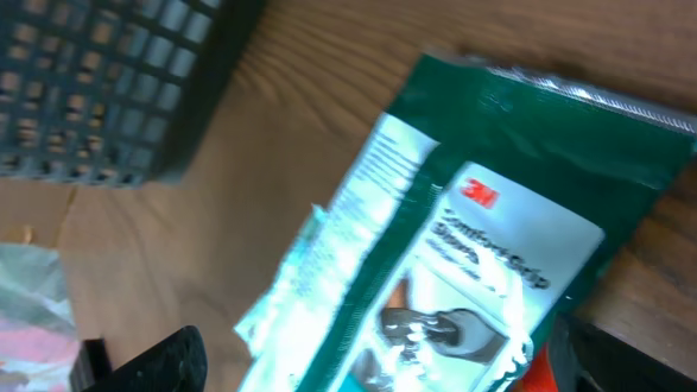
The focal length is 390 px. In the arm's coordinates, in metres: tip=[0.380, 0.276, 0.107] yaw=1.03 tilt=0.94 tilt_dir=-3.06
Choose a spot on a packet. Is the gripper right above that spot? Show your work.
Packet: pixel (517, 165)
Spot straight below the gripper: (482, 345)
Error right in the image ≈ 0.021 m
Error up in the image ≈ 0.068 m
Image right, in the arm's axes = (cos(yaw), sin(yaw)) = (cos(1.03), sin(1.03)) = (0.515, 0.857)
Image up, in the arm's axes = (-sin(yaw), cos(yaw)) = (-0.857, 0.515)
Move = error right · image right + error up · image up = 0.021 · (0.515, 0.857) + 0.068 · (-0.857, 0.515) = (-0.047, 0.053) m
New position = tip + move = (0.380, 0.276) + (-0.047, 0.053) = (0.333, 0.329) m
Length of the move = √((-0.047)² + 0.053²) = 0.071 m
Lined up (within 0.02 m)? 0.071 ≥ 0.02, so no
